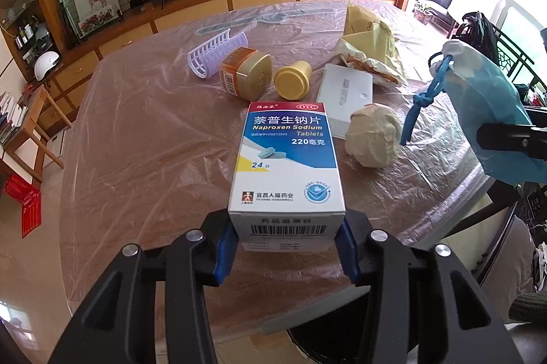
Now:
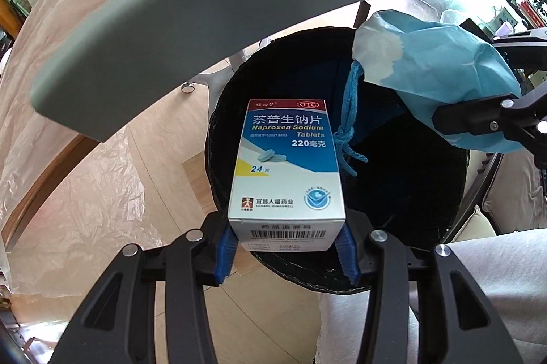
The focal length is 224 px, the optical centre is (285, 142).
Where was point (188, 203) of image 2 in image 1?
hidden
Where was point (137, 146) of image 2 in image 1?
hidden
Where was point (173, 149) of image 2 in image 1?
hidden
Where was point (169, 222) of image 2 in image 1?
hidden
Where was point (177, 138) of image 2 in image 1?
hidden
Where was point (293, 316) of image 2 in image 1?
out of view
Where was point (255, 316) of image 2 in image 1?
out of view
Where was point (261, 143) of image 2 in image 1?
moved
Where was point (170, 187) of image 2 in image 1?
hidden
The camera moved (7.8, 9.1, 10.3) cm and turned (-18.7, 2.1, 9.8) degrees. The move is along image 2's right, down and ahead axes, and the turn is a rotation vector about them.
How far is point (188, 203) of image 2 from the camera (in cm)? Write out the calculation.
In image 1: hidden, so can't triangulate
Depth ≈ 75.5 cm
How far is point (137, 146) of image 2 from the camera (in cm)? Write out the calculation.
In image 1: hidden, so can't triangulate
Depth ≈ 80.9 cm
